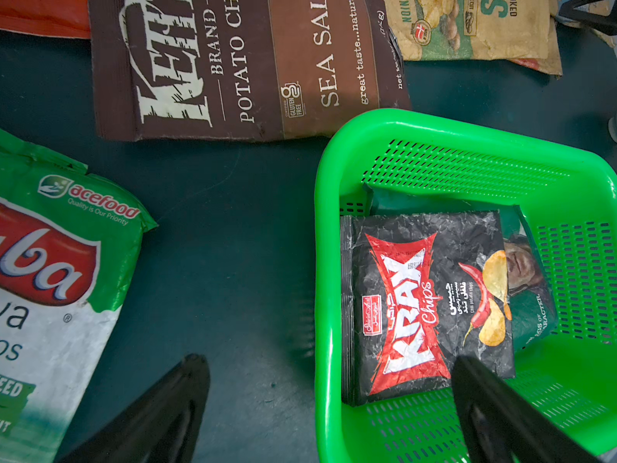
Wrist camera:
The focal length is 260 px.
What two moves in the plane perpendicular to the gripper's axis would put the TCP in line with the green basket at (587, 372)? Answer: 29.2 centimetres right, 18.4 centimetres down
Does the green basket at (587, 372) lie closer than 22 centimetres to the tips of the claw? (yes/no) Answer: no
